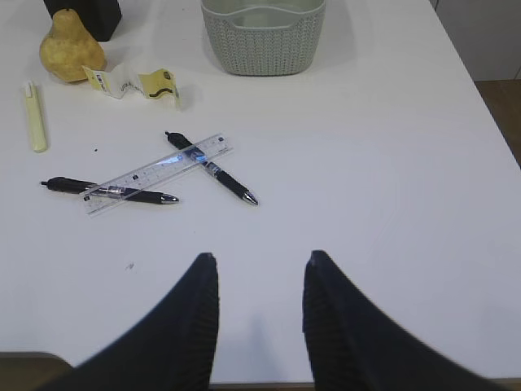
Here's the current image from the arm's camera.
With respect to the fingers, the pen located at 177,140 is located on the left.
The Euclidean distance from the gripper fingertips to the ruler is 313 mm.
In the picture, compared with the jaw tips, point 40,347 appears lower.
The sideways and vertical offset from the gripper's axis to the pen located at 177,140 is 83 mm left and 70 mm down.
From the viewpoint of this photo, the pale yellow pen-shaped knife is 468 mm away.
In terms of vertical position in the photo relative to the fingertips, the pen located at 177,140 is further up.
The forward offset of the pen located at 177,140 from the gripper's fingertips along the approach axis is 325 mm.
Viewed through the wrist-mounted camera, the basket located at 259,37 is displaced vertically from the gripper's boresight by 32 mm up.
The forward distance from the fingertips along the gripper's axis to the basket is 392 mm.
